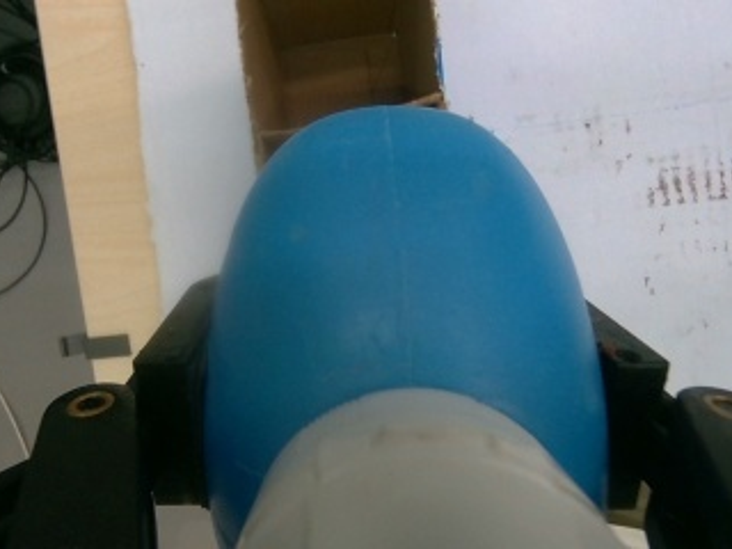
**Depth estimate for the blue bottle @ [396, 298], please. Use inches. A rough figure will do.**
That's 3 in.

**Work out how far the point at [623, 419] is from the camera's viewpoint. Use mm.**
81 mm from the camera.

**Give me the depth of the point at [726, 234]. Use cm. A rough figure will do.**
Looks like 43 cm.

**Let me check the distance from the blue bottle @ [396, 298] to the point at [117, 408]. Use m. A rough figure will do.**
Roughly 0.04 m in a straight line.

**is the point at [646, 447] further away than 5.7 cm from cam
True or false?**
True.

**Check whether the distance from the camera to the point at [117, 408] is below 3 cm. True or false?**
False.

